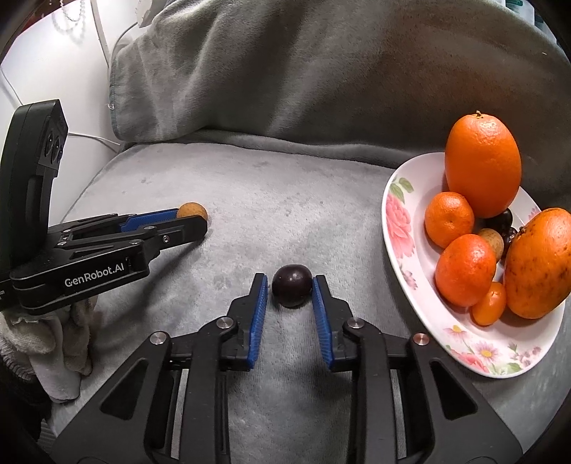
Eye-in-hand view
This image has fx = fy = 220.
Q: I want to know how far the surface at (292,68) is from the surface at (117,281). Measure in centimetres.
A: 21.1
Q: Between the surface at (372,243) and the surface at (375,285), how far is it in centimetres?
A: 3.0
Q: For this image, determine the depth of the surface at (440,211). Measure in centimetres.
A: 11.1
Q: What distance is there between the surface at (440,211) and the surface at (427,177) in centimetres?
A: 4.5
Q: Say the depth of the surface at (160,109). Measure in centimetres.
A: 24.8
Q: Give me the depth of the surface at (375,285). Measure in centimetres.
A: 12.2
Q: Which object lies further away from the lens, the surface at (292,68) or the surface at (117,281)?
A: surface at (292,68)
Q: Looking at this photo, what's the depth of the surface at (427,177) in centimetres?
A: 14.3
